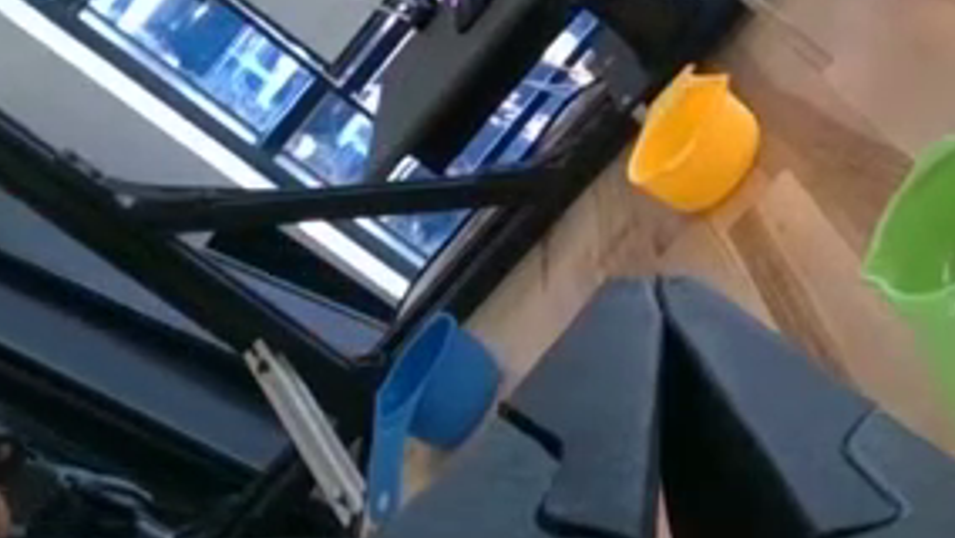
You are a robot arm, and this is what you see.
For the shortest reach from an image edge to the yellow cup, should the arm enter from the right or left edge?
Right

Which direction of camera yaw, right or left, would bring the yellow cup closer to the middle of the image?
Right

